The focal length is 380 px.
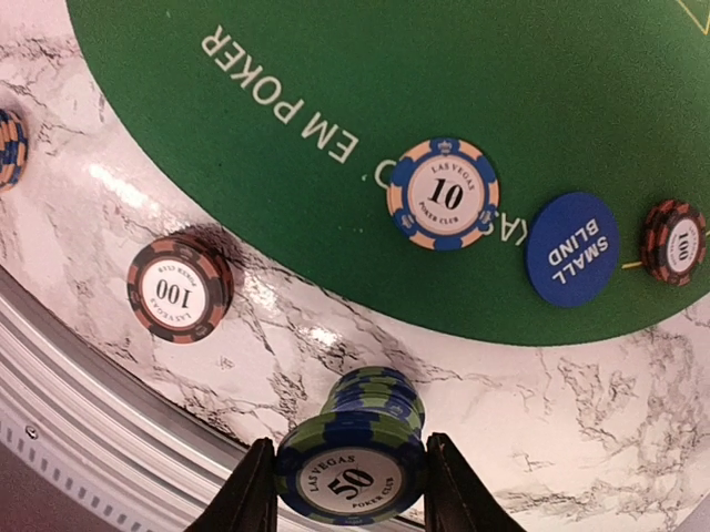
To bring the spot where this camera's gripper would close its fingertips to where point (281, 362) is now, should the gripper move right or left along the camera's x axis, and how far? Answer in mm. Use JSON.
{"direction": "left", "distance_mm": 28}

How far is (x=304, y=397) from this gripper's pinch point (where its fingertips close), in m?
0.07

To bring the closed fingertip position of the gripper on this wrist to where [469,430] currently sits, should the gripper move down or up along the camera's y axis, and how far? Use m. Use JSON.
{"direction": "down", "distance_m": 0.029}

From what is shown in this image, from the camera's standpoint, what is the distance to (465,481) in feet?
0.23

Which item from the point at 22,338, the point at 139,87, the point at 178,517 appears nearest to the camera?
the point at 139,87

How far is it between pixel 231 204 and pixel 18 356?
0.16m

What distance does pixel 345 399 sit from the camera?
0.13 metres

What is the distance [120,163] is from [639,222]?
0.23m

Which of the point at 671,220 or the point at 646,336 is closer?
the point at 671,220

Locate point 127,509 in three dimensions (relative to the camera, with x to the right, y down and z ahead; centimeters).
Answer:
(-14.1, 15.8, 18.3)

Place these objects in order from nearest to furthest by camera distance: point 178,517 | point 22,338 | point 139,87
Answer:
point 139,87, point 22,338, point 178,517

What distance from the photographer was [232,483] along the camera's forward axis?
6.9 centimetres

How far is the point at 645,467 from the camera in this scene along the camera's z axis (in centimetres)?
18.8

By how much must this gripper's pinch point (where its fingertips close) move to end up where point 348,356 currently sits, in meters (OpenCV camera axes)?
(0.000, -0.014, 0.060)

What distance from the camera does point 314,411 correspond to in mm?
160

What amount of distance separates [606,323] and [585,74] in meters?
0.11

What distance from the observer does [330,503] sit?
0.281 feet

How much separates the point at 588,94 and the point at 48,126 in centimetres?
23.1

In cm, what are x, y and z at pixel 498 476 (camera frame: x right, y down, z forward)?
(8.4, 11.7, 17.7)

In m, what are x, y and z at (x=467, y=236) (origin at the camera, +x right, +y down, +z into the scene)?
(0.044, -0.010, 0.133)

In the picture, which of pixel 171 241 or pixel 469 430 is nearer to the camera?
pixel 171 241

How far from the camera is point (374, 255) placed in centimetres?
14.0

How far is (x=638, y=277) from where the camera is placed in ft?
0.48

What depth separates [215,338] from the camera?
0.15 m

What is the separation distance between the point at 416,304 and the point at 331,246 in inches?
1.57

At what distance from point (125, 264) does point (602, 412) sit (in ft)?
0.82
